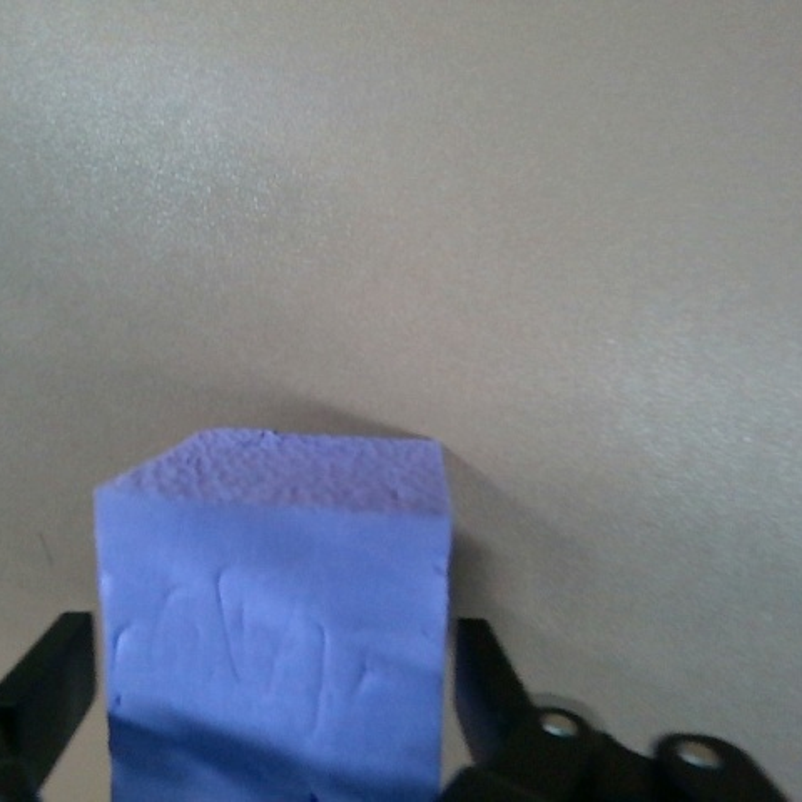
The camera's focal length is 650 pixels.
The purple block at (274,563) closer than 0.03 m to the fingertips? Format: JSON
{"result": false}
